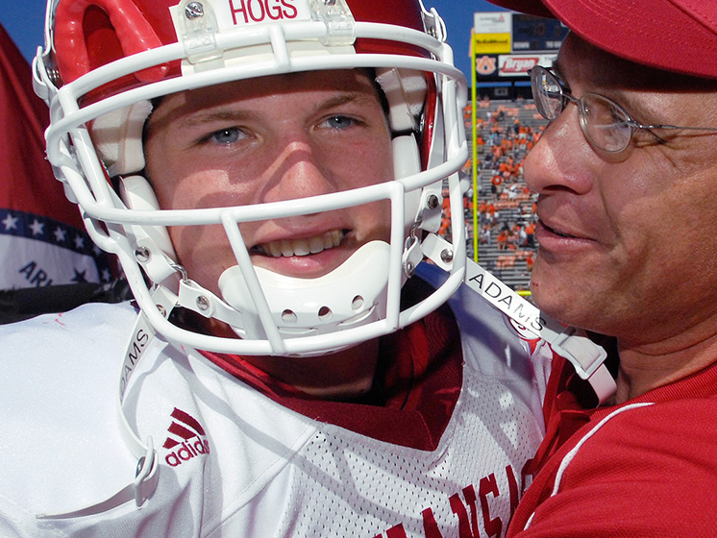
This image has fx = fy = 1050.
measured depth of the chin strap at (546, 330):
65.6 cm
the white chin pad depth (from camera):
54.7 cm
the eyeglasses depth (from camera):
60.0 cm
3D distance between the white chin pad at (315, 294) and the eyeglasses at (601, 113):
19.5 cm
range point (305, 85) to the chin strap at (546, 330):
21.5 cm
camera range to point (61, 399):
51.6 cm
